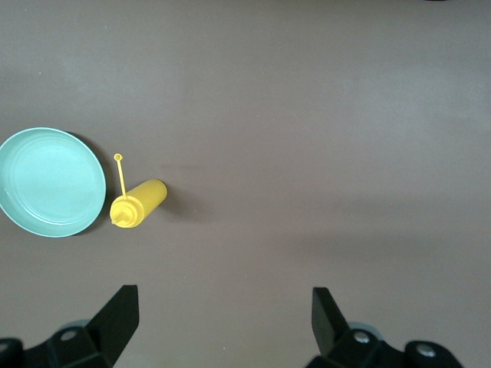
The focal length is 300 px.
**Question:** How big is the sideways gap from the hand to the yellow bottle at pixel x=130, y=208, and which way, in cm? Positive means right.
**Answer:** -14.7

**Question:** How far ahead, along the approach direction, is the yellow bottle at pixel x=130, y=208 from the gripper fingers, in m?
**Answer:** 0.245

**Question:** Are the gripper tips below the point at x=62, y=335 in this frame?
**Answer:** no

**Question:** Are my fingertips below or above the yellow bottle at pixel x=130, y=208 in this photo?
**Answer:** below

